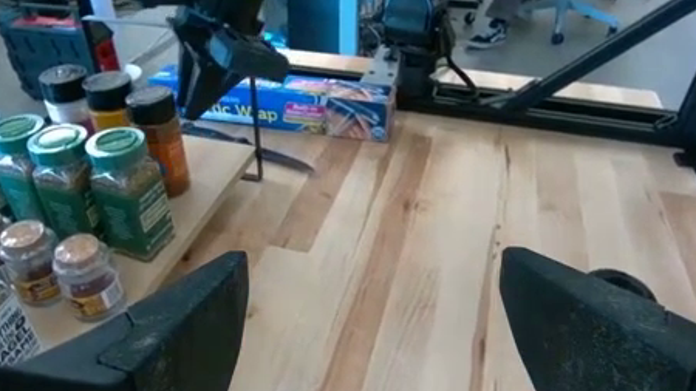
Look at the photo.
Quick check: width of the green-lidded jar @ (126, 180)? Round it.
roughly 5 centimetres
How long is it, the green-lidded jar @ (126, 180)? Round it.
roughly 11 centimetres
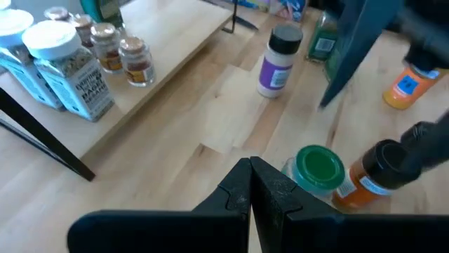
Quick check: width of the purple-labelled jar @ (285, 38)? Round it.
roughly 4 centimetres
How long is it, the purple-labelled jar @ (285, 38)? Round it.
roughly 12 centimetres
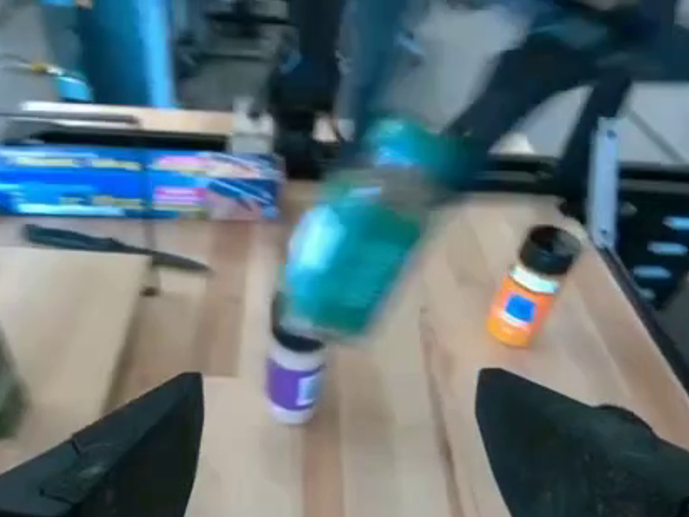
Quick check: width of the black lid @ (551, 245)? Round it.
roughly 4 centimetres
